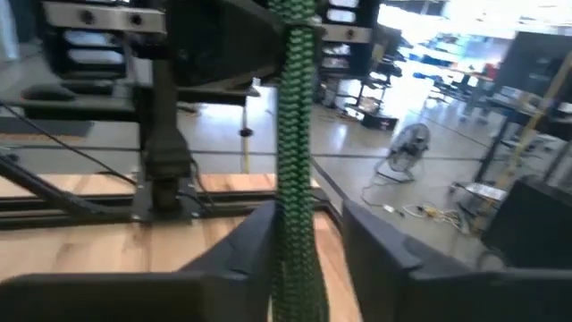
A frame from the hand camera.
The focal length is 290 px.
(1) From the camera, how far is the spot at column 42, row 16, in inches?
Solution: About 4.9 inches
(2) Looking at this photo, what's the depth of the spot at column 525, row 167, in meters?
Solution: About 3.095 meters
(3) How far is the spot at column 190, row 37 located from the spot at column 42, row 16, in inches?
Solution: About 2.4 inches
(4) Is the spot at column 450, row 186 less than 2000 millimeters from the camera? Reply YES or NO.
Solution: NO
